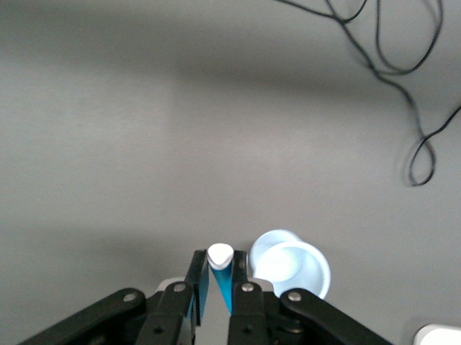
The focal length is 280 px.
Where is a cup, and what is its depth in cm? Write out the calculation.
Pixel: (284, 260)
Endpoints: (254, 244), (327, 292)
Apparent size = √((327 − 254)² + (292 − 244)²) = 87 px
Real size ≈ 12.4 cm
Distance = focal length × real size ÷ apparent size = 280 × 12.4 ÷ 87 = 39.9 cm
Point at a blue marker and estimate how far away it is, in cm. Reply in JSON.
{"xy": [220, 253], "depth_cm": 15.2}
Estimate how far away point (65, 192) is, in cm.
42.4
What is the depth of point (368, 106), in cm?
43.2
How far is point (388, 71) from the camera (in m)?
0.432
